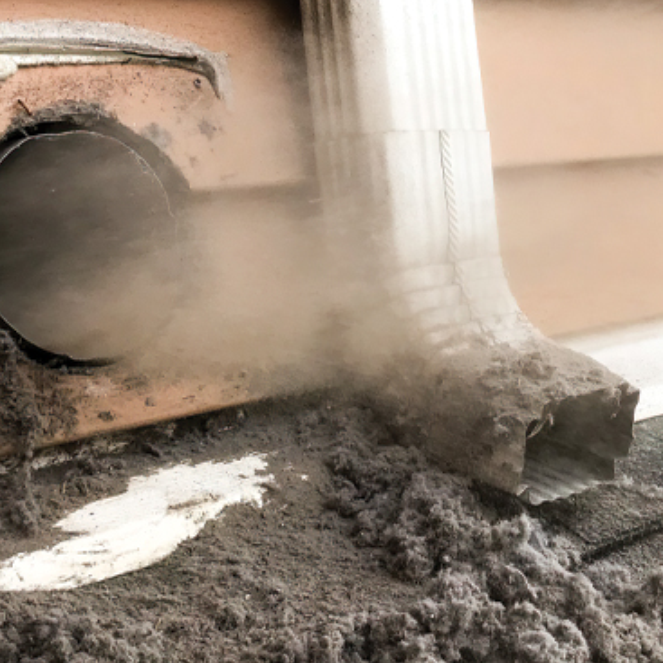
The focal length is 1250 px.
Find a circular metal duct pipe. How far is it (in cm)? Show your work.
Pixel: (74, 244)
Edge pixels: (22, 136), (129, 353)
Size in the image = sqrt((129 - 22)**2 + (353 - 136)**2) = 242 px
Real size ~ 10.3 cm
Depth = focal length * real size / size in the image = 1250 * 10.3 / 242 = 53.2 cm
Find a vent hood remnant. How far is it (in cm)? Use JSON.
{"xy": [24, 53], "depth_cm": 51.2}
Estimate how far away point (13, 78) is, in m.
0.511
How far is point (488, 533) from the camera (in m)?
0.462
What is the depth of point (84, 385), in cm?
52.5
